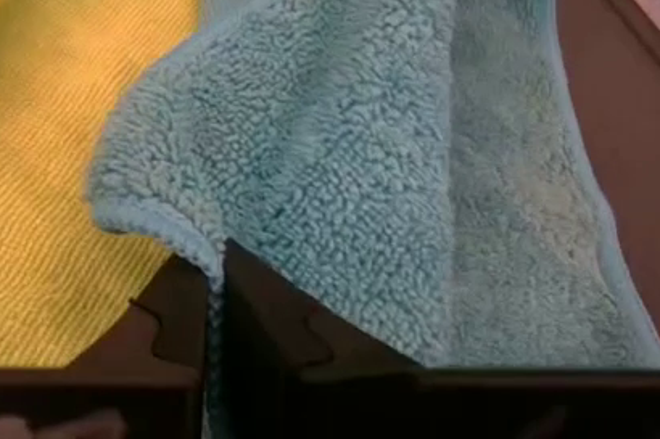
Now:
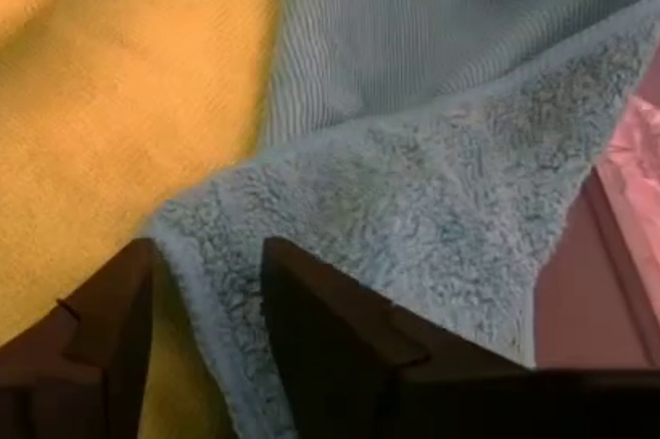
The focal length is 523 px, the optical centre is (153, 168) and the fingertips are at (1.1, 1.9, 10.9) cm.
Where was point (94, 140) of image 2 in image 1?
[46, 133]
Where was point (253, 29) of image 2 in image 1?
[183, 6]
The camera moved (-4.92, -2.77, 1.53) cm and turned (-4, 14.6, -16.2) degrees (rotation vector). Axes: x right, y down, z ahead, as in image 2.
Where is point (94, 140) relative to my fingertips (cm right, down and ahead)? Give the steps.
Same point in image 1: (46, 133)
Lens distortion: small
Without the rotation = (46, 133) rotated by (4, -14.6, 16.2) degrees = (-82, 40)
Disparity in x = -82 - 94 = -176 px
Pixels from centre = -82 - 153 = -235 px
Depth = (focal length * move right - pixels from centre * move ahead) / disparity = (523 * (-4.92) - (-235) * 1.53) / (-176) = (-2573.16 - (-359.55)) / (-176) = -2213.61 / (-176) = 12.6 cm
Right of the camera = (x - centre x) * depth / focal length = (94 - 153) * 12.6 / 523 = -1.4 cm
Down from the camera = (y - centre y) * depth / focal length = (140 - 168) * 12.6 / 523 = -0.7 cm
From the fingertips = (right, down, depth) - fingertips = (-1.4, -0.7, 12.6) - (1.1, 1.9, 10.9) = (-2.5, -2.6, 1.7) cm
Would the fingertips close on that exact spot? no
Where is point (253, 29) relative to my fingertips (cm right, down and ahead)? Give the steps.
Same point in image 1: (183, 6)
Lens distortion: small
Without the rotation = (183, 6) rotated by (4, -14.6, 16.2) degrees = (101, -40)
Disparity in x = 101 - 253 = -152 px
Pixels from centre = 101 - 153 = -52 px
Depth = (focal length * move right - pixels from centre * move ahead) / disparity = (523 * (-4.92) - (-52) * 1.53) / (-152) = (-2573.16 - (-79.56)) / (-152) = -2493.6 / (-152) = 16.4 cm
Right of the camera = (x - centre x) * depth / focal length = (253 - 153) * 16.4 / 523 = 3.1 cm
Down from the camera = (y - centre y) * depth / focal length = (29 - 168) * 16.4 / 523 = -4.4 cm
From the fingertips = (right, down, depth) - fingertips = (3.1, -4.4, 16.4) - (1.1, 1.9, 10.9) = (2.0, -6.3, 5.5) cm
Would the fingertips close on that exact spot? no
